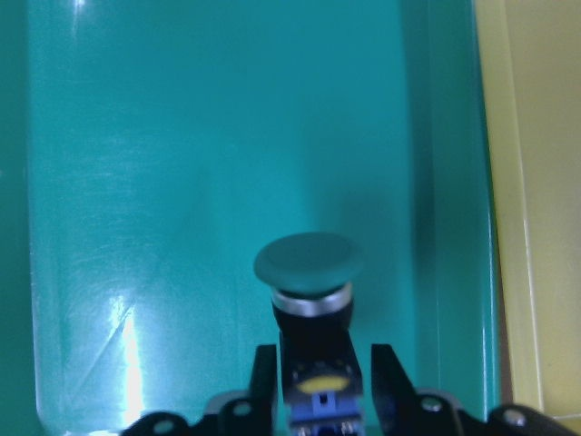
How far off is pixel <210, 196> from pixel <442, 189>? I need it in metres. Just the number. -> 0.119
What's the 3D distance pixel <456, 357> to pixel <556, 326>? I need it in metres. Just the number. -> 0.062
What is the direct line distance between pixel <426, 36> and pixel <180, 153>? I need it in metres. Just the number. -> 0.142
